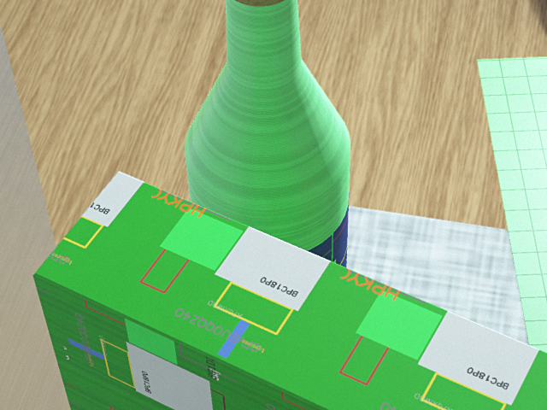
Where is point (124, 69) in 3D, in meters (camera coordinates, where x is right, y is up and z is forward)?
(-0.242, 0.220, 2.110)

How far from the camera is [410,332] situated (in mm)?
408

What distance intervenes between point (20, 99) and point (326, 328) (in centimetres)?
172.8

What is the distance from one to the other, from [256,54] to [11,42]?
66.78 inches

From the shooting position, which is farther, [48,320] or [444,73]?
[444,73]

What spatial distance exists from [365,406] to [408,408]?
0.01 metres

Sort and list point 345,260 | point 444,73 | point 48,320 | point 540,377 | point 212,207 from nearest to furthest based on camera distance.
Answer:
point 540,377 < point 48,320 < point 212,207 < point 345,260 < point 444,73

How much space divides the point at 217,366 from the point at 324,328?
36 millimetres

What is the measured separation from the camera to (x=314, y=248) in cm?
60.3

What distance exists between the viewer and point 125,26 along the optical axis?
2.18 m

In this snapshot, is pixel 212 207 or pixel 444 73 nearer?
pixel 212 207

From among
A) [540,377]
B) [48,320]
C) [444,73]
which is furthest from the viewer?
[444,73]

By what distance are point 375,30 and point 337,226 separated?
1.58m

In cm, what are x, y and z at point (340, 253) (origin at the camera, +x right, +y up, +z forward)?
(3.3, -2.3, 63.0)

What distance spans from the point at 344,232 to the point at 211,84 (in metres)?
1.48

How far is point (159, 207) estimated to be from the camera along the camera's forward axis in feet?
1.45

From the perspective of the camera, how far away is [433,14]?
217.5cm

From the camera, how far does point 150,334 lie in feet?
1.36

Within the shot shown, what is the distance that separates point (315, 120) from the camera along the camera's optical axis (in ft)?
1.85

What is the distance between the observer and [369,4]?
2.19 m

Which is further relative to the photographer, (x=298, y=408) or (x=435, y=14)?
(x=435, y=14)

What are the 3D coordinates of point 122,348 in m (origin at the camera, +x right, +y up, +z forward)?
(-0.050, -0.048, 0.432)

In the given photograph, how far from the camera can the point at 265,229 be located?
0.58 meters
